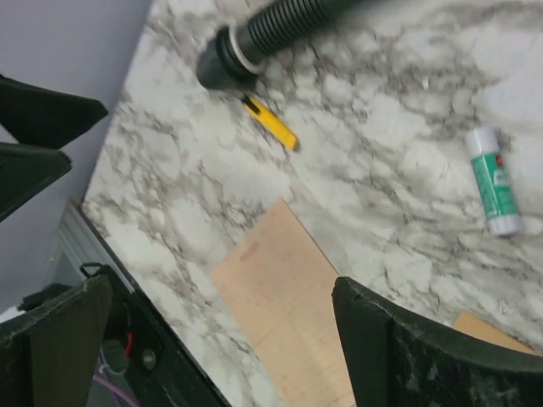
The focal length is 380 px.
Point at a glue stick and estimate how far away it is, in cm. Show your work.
Position in the image: (505, 222)
Edges: (476, 128), (508, 234)
Apparent span = √((508 - 476)² + (234 - 128)²) = 111 px
Actual span ≈ 8.2 cm
Distance = focal length · actual span / apparent span = 380 · 8.2 / 111 = 28.1 cm
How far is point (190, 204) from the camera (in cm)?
51.8
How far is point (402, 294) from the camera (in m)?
0.33
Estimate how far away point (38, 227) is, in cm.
75.0
